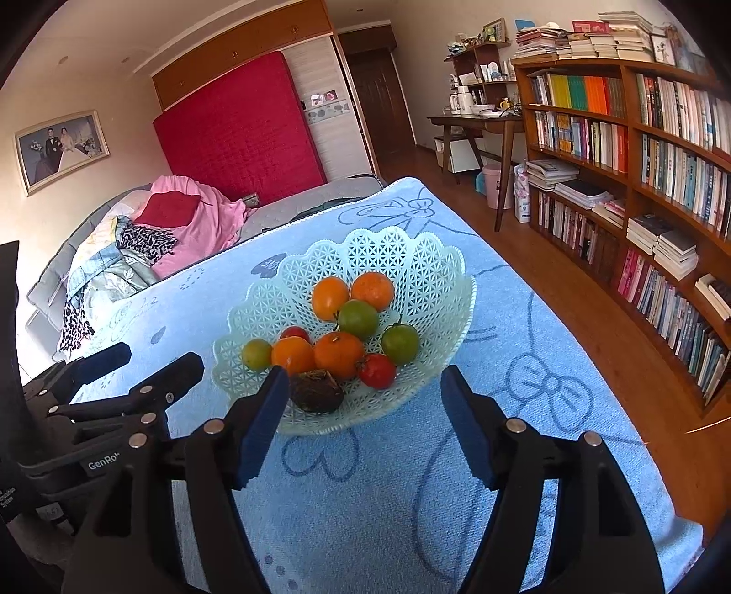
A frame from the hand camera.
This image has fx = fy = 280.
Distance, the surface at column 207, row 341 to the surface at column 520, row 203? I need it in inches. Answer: 75.2 inches
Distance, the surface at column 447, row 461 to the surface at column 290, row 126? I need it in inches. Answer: 124.1 inches
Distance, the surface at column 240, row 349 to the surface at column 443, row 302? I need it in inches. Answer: 7.0 inches
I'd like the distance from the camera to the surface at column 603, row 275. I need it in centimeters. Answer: 103.9 centimeters
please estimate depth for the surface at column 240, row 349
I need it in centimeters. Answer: 22.9 centimeters
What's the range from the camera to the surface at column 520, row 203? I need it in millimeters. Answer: 1581 millimeters
